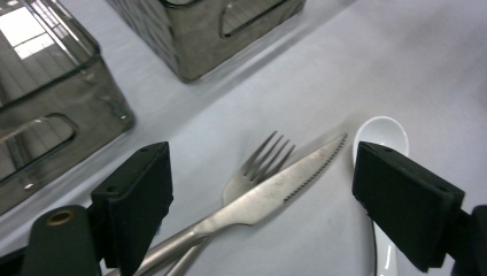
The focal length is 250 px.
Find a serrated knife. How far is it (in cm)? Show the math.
Position in the image: (262, 200)
Opposite edges: (237, 199), (253, 225)
Span in the image = √((253 - 237)² + (225 - 199)²) = 31 px
Actual span ≈ 1.9 cm
Depth = focal length · actual span / span in the image = 250 · 1.9 / 31 = 15.3 cm
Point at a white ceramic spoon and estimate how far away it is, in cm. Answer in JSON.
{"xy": [380, 130], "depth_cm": 18.5}
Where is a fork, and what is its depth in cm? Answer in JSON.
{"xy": [257, 169], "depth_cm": 18.4}
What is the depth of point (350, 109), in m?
0.21
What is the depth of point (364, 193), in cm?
9.0
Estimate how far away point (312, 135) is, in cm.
19.9
